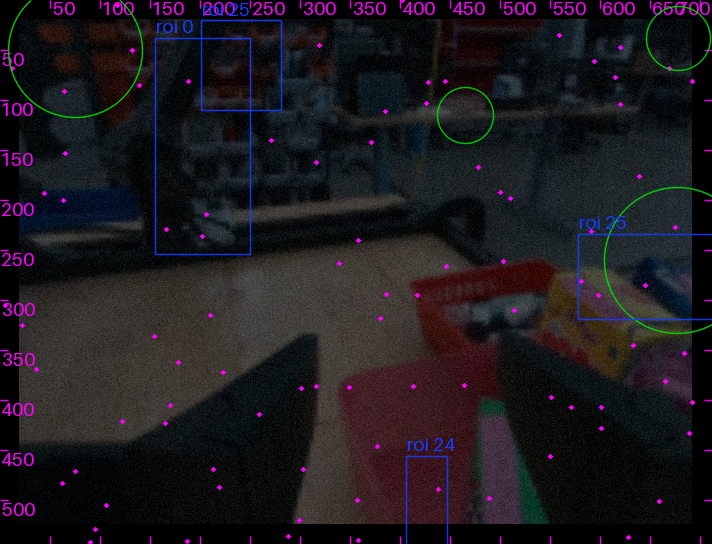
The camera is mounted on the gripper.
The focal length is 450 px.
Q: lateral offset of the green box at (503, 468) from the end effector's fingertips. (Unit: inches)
right 1.6
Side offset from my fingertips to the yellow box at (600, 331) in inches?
right 4.7
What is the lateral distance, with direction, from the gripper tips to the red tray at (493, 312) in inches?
right 4.1
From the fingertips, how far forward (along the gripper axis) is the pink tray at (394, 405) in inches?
6.1
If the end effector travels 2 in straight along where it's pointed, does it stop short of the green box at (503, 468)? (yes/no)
No
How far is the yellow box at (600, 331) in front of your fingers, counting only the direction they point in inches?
5.0
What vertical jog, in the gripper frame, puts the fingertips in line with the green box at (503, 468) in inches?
down 2.6
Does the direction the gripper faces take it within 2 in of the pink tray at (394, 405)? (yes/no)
No
